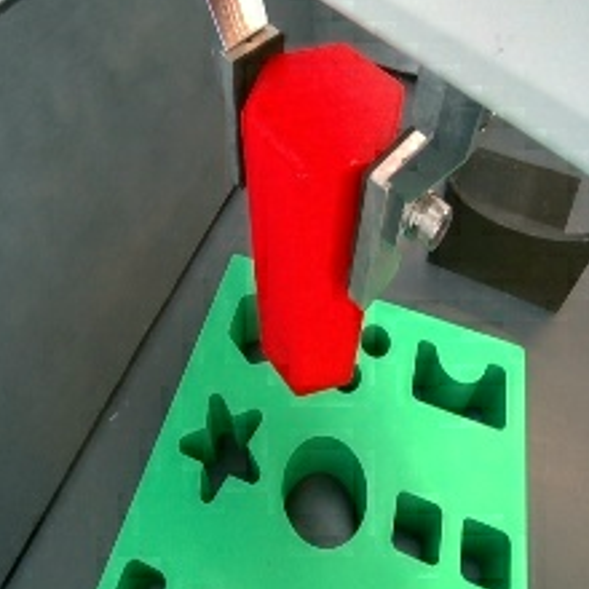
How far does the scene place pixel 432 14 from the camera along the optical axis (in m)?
0.077

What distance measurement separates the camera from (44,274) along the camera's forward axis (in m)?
0.312

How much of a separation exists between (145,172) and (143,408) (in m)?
0.160

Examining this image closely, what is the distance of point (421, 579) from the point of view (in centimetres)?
23.5

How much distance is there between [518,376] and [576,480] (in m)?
0.081

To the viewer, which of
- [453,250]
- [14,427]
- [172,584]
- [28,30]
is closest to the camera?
[172,584]

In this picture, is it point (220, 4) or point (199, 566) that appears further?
point (199, 566)

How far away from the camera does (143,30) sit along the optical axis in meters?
0.396

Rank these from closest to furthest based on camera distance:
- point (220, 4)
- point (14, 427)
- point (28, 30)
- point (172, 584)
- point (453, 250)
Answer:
point (220, 4), point (172, 584), point (14, 427), point (28, 30), point (453, 250)

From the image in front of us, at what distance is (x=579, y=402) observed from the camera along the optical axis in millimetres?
341

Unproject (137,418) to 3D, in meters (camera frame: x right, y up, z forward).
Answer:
(-0.127, -0.076, 0.333)

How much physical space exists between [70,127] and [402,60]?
41.1cm

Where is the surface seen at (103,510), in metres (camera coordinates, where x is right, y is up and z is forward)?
(-0.140, -0.119, 0.299)

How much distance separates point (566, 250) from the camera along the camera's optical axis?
34.6 cm

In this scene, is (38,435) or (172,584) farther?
(38,435)

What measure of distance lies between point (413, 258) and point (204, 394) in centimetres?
23.2

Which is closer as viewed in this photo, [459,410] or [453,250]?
[459,410]

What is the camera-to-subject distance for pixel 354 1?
0.083m

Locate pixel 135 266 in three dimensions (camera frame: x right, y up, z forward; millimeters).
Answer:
(-140, 18, 364)

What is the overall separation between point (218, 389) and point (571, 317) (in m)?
0.317

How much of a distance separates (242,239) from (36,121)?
192mm

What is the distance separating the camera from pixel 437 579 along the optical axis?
9.25 inches

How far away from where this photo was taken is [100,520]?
29.6 centimetres
